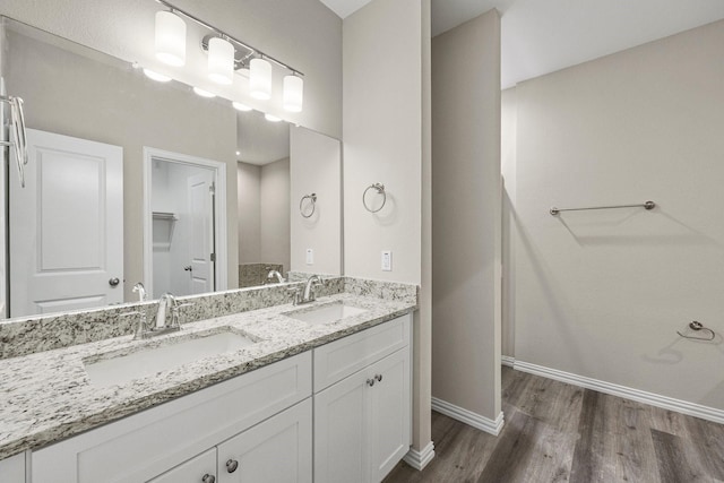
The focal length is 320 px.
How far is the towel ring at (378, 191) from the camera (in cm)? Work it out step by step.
Edges: (374, 183), (374, 213)
True span ~ 17.7 cm
Span in the image = 213 - 183 = 30 px
Depth = focal length * true span / span in the image = 320 * 17.7 / 30 = 188.8 cm
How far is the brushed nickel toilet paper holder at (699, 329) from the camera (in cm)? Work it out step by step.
Edges: (676, 331), (716, 336)
True span ~ 26.7 cm
Span in the image = sqrt((716 - 676)**2 + (336 - 331)**2) = 40 px
Depth = focal length * true span / span in the image = 320 * 26.7 / 40 = 213.6 cm
